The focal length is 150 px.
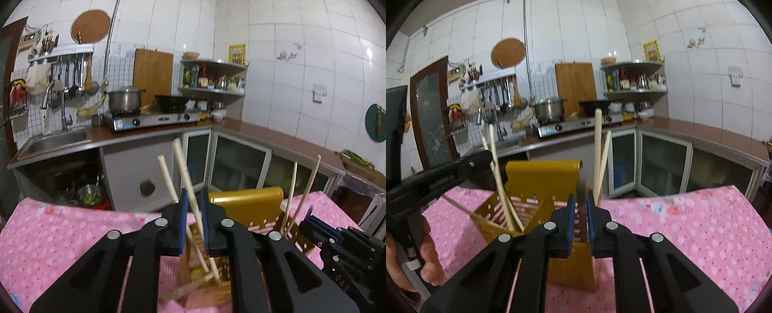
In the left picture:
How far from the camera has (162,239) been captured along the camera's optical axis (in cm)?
6.8

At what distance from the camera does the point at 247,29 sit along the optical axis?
1275 millimetres

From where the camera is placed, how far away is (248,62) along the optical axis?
143.1 centimetres

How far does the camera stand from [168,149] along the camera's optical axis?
1154 mm

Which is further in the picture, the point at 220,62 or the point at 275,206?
the point at 220,62

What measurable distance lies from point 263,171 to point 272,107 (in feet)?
2.520

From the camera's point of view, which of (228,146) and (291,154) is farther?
(228,146)

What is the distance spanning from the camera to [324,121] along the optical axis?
1008 millimetres

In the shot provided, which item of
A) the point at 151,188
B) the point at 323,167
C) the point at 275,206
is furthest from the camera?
the point at 151,188

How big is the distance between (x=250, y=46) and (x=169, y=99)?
3.812ft

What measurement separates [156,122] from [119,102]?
28.9 cm

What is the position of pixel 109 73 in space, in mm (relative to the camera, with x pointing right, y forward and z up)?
(-723, 1046, 709)

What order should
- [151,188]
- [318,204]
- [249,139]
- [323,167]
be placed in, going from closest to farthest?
[318,204] < [323,167] < [249,139] < [151,188]

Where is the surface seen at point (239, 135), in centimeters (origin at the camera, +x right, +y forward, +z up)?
(34.6, 112.8, 15.7)

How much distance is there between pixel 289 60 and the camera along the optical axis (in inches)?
42.93

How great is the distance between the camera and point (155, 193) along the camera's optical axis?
1.227 metres

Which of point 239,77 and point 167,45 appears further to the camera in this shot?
point 239,77

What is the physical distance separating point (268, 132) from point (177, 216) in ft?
4.602

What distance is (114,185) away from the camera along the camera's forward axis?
0.918m

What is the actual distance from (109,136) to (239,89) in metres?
1.368

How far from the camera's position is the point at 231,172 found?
1.303 m

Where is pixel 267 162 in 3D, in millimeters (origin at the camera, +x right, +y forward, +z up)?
(523, 991, -39)

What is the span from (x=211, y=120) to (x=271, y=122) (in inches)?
25.02
